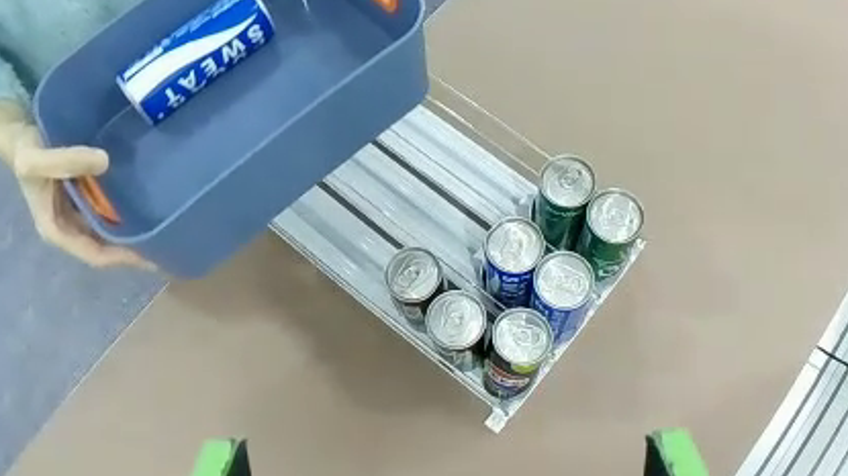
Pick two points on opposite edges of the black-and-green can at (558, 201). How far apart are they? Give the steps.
True size ≈ 4.6 cm
Edge pixels: (536, 197), (586, 206)
Apparent size = sqrt((586 - 536)^2 + (206 - 197)^2) = 51 px
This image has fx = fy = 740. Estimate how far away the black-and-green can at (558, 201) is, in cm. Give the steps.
Depth = focal length * true size / apparent size = 740 * 4.6 / 51 = 66.7 cm
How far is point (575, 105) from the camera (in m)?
0.836
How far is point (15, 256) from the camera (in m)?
1.758
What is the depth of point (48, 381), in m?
1.626
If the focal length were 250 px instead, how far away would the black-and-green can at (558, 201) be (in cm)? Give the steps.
Depth = focal length * true size / apparent size = 250 * 4.6 / 51 = 22.5 cm
